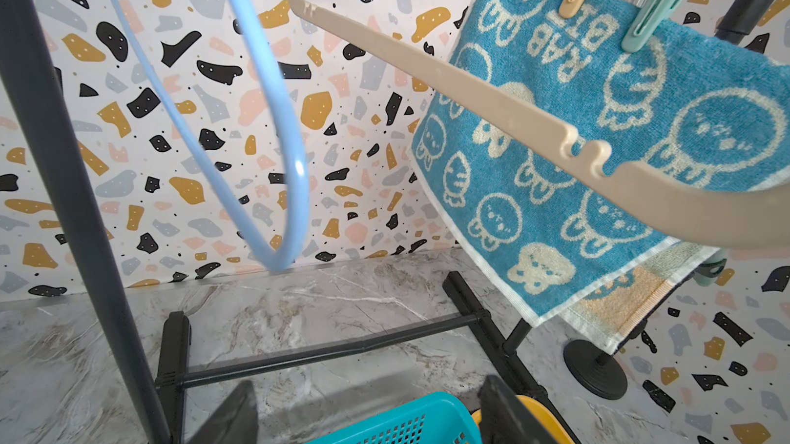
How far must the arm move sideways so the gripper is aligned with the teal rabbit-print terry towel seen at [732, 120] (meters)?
Right 0.243 meters.
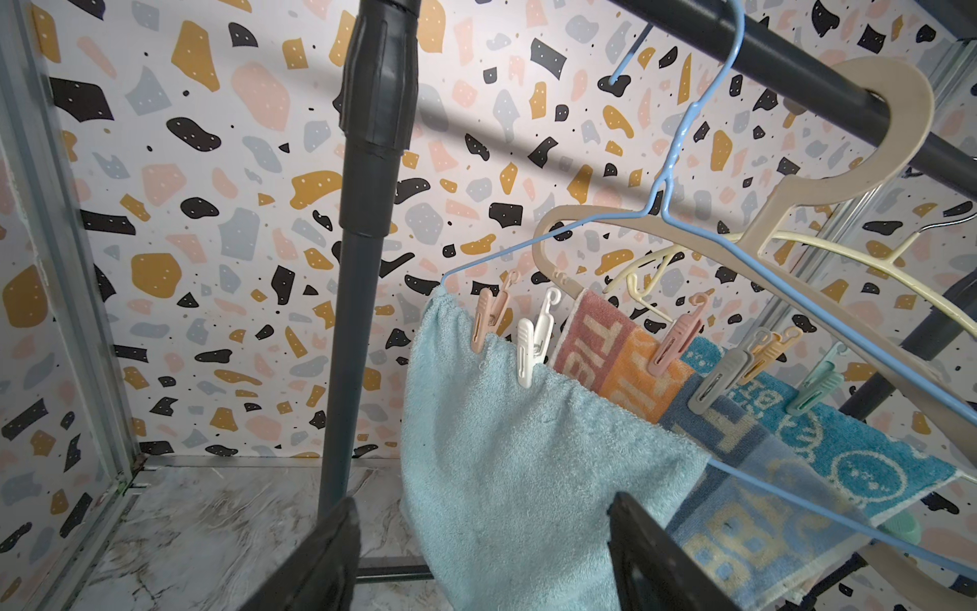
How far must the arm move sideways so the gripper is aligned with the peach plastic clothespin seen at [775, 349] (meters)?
Right 0.271 meters.
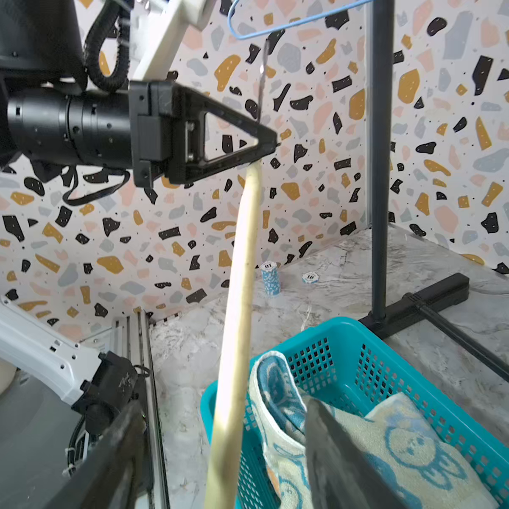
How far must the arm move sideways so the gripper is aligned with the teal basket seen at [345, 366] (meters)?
Right 0.190 meters.
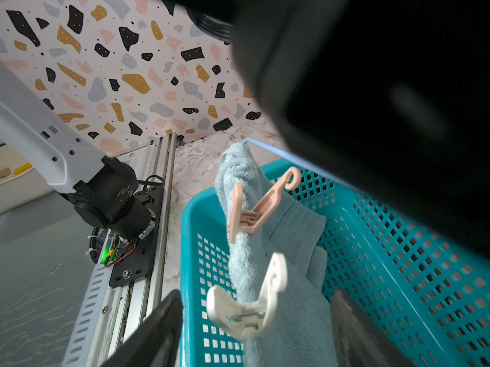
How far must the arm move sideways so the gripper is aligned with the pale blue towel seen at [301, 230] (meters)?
Right 0.063 meters.
